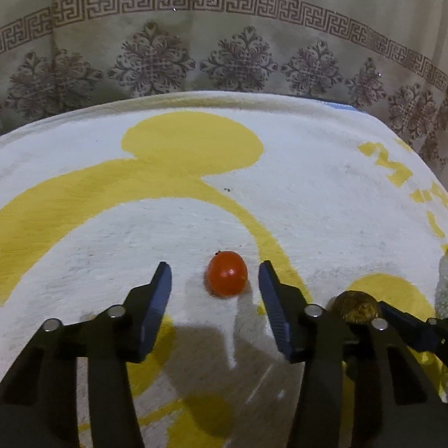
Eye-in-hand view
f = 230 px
### the small red tomato, width
(in cm) No need to be exact. Spell it out.
three centimetres

### Which is farther away in this picture, the small red tomato or the patterned curtain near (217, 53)?
the patterned curtain

### Can you measure the patterned curtain to the small red tomato near (227, 274)? (in cm) No need to be exact. Spell it out.
thirty-four centimetres

